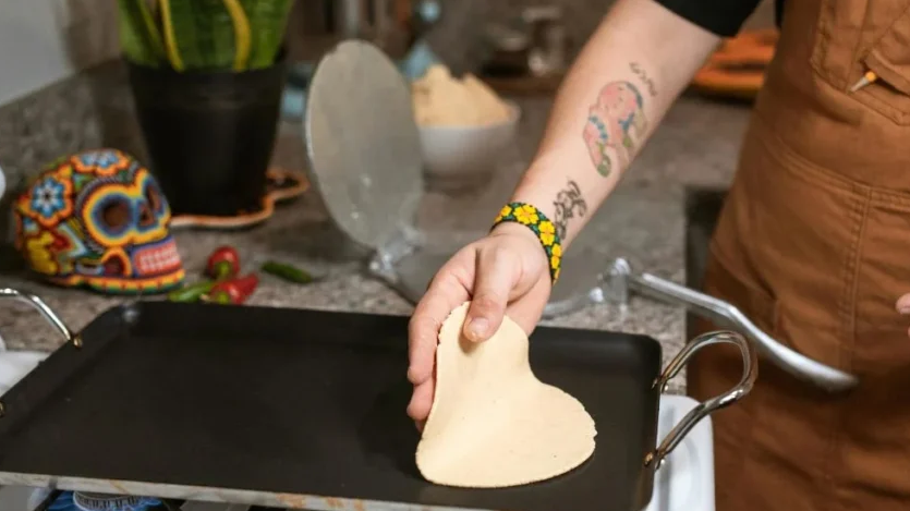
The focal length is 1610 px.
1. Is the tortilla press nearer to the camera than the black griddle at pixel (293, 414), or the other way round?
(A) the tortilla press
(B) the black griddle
B
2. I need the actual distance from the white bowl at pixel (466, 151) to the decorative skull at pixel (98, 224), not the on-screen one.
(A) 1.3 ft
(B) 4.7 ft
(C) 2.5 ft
A
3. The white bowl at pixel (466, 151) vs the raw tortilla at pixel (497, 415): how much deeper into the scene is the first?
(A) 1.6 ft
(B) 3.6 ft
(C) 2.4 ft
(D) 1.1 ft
A
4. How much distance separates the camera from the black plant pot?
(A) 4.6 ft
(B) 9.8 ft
A
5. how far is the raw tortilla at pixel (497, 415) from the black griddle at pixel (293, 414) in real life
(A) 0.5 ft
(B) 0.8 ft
A
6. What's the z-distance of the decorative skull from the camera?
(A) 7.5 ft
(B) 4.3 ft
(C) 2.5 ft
B
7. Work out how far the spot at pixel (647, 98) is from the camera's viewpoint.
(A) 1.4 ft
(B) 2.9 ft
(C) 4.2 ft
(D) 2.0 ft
C
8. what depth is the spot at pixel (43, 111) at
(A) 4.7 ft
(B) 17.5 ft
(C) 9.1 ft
A
